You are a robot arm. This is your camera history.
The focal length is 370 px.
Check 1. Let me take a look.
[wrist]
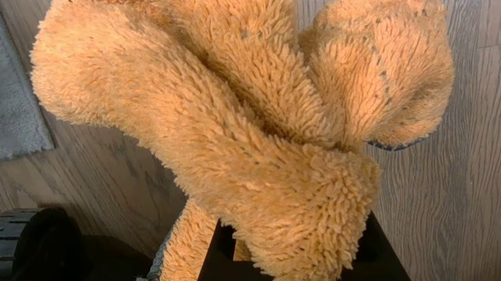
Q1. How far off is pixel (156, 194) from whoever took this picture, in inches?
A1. 19.8 inches.

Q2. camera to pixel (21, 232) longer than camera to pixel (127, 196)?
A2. No.

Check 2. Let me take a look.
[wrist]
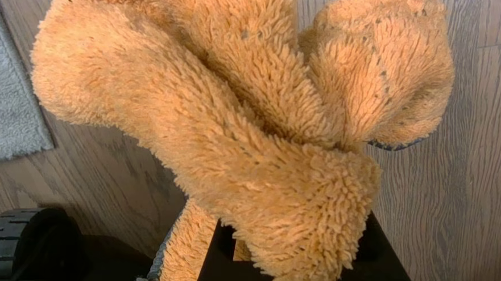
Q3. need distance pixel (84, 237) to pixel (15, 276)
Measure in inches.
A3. 5.1 inches.

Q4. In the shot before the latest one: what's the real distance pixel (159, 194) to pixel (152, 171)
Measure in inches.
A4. 1.5 inches.

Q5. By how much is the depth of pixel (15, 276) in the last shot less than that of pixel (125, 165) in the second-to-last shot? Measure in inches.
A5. 3.2 inches.

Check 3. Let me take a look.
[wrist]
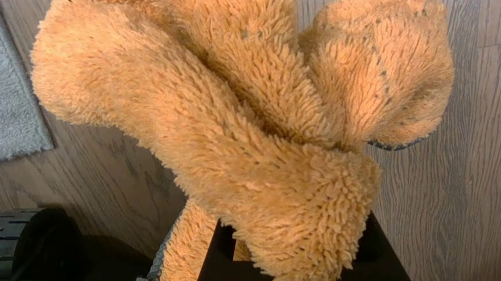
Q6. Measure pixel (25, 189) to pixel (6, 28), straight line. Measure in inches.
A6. 8.6 inches.

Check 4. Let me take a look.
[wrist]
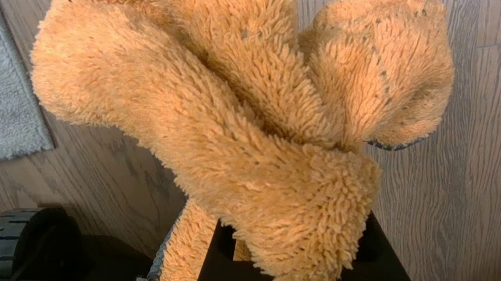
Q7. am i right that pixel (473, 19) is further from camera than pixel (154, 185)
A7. No.

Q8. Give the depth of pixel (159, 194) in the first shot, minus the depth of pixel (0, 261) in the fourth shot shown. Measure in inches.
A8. 3.7 inches.

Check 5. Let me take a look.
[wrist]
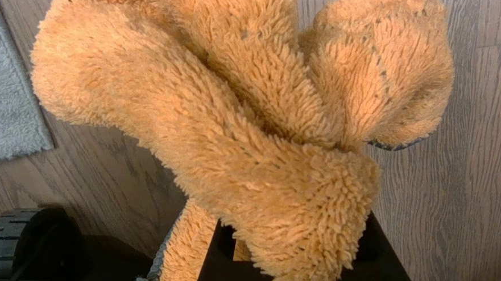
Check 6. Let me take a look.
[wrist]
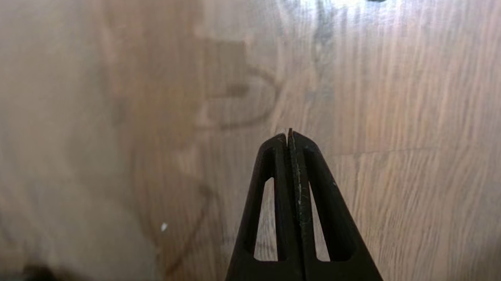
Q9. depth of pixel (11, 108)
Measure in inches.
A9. 16.3 inches.

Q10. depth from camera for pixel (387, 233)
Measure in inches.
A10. 18.3 inches.

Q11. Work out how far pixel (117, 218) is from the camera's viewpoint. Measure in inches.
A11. 18.4 inches.

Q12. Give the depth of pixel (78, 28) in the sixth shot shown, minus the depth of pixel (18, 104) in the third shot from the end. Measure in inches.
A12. -2.6 inches.

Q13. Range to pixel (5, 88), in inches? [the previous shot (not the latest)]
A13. 17.1 inches.

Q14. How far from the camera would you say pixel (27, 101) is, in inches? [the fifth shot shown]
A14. 17.6 inches.

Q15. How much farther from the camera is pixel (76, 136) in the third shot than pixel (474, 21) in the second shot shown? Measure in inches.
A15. 2.9 inches.

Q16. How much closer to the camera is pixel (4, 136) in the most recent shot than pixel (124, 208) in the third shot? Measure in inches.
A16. 3.4 inches.

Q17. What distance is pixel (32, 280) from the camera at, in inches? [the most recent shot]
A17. 18.1 inches.

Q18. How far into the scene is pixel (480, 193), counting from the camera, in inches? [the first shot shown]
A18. 19.0 inches.

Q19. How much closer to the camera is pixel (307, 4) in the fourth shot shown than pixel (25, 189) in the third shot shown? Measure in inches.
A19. 4.4 inches.

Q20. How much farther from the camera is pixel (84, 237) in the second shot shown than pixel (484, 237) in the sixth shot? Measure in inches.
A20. 3.1 inches.

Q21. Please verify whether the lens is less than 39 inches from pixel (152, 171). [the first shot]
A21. Yes.

